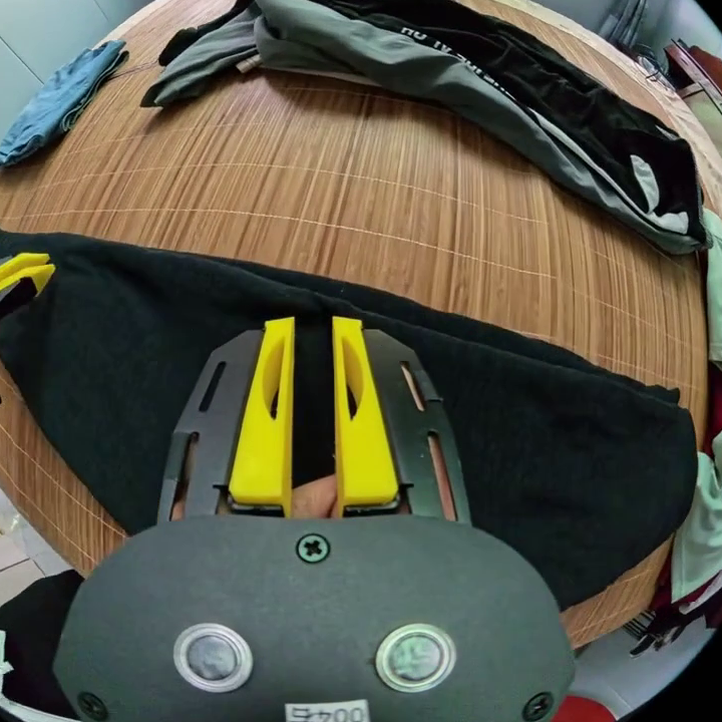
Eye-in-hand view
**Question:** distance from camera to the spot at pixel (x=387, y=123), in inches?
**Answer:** 9.7 in

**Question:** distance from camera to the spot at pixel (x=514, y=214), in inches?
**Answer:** 9.8 in

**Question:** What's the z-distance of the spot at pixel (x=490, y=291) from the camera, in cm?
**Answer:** 24.0 cm

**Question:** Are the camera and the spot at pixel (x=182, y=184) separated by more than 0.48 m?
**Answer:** No

